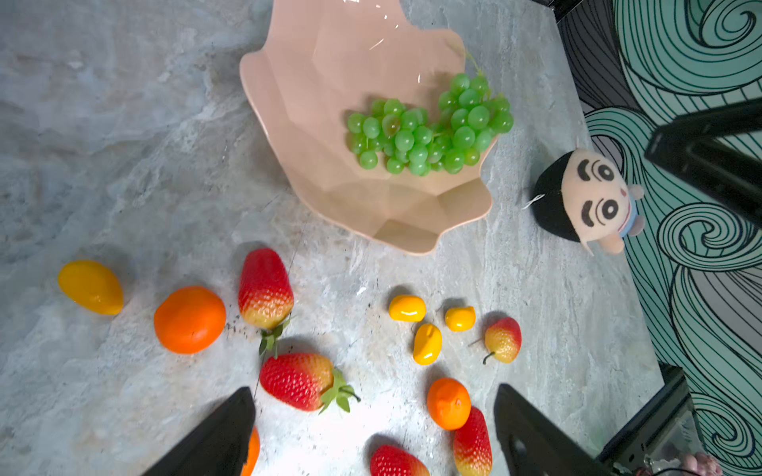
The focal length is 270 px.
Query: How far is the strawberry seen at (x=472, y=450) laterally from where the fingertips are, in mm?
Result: right: 93 millimeters
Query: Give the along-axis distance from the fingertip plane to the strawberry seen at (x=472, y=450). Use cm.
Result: 8.1 centimeters
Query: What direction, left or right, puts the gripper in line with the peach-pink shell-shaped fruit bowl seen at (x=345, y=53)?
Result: left
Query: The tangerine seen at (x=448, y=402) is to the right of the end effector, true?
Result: yes
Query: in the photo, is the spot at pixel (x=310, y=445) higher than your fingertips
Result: no
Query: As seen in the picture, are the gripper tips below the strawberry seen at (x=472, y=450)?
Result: no
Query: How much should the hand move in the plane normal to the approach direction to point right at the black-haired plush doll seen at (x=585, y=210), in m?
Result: right: 0.262 meters and down: 0.028 meters
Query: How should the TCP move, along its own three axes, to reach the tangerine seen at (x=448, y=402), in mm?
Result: right: 69 millimeters, down: 151 millimeters and forward: 99 millimeters
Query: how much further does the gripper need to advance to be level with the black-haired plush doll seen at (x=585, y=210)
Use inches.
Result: 9.9 inches
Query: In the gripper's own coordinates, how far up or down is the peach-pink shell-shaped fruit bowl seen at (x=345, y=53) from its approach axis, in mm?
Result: up: 128 millimeters
